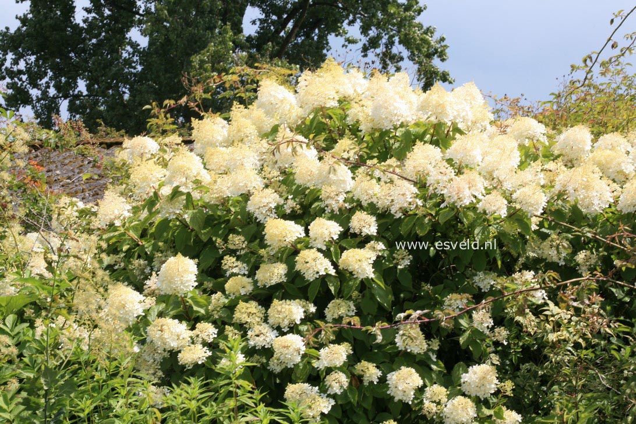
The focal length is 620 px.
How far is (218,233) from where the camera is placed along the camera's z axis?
3588 mm

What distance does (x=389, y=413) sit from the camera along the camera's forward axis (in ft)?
10.1

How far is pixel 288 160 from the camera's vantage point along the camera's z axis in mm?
3760

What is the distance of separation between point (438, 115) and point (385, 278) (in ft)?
3.28

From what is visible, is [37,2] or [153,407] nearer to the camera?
[153,407]

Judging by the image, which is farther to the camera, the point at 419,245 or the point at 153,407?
the point at 419,245

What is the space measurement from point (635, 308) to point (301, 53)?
17.3 meters

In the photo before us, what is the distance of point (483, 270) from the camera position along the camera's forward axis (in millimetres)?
3348

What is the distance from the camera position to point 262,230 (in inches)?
138

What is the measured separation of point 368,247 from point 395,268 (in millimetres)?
243

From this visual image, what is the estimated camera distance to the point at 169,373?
3330 millimetres

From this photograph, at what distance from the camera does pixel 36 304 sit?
11.8 ft

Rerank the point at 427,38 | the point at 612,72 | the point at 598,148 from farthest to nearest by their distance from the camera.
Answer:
the point at 427,38, the point at 612,72, the point at 598,148

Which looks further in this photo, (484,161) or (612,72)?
(612,72)

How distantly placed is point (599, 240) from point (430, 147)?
1080 millimetres

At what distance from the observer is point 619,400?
9.23 feet

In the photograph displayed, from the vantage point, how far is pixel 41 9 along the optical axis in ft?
62.5

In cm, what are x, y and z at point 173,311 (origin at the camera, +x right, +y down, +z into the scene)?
(-75, 52, 323)

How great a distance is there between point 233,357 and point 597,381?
5.69ft

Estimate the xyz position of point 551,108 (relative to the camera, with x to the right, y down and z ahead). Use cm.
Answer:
(240, -106, 638)

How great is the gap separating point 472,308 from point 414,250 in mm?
437

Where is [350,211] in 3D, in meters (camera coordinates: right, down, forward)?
(0.18, 0.00, 3.44)

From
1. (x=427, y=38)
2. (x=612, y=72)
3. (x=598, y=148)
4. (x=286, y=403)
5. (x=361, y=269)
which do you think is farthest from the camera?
(x=427, y=38)
